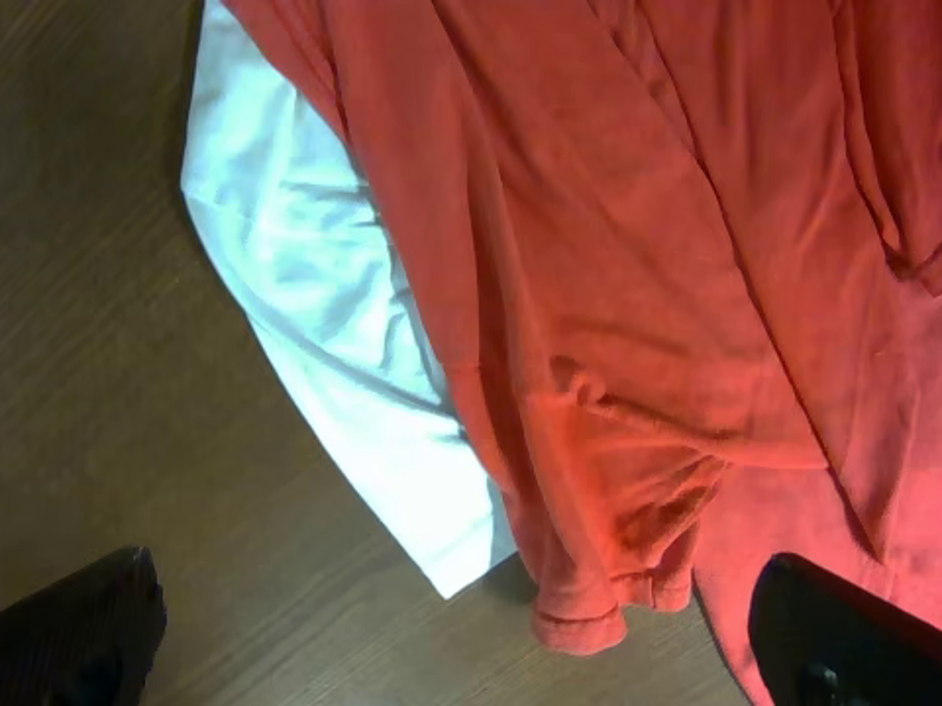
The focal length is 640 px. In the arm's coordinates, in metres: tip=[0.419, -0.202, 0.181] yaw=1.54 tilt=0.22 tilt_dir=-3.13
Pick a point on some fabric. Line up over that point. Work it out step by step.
Fabric: at (289, 226)
Going straight down, the gripper lands at: (461, 351)
Offset right in the picture ≈ -0.071 m
Offset up in the picture ≈ 0.050 m
Picture right, in the arm's axes = (cos(yaw), sin(yaw)) = (cos(1.54), sin(1.54)) = (0.031, 1.000)
Picture up, in the arm's axes = (-sin(yaw), cos(yaw)) = (-1.000, 0.031)
Move = offset right × picture right + offset up × picture up = -0.071 × (0.031, 1.000) + 0.050 × (-1.000, 0.031) = (-0.052, -0.069) m
Target = tip + move = (0.419, -0.202) + (-0.052, -0.069) = (0.367, -0.271) m
Distance to move = √((-0.052)² + (-0.069)²) = 0.086 m
Lined up before moving (within 0.02 m)? 0.086 ≥ 0.02, so no
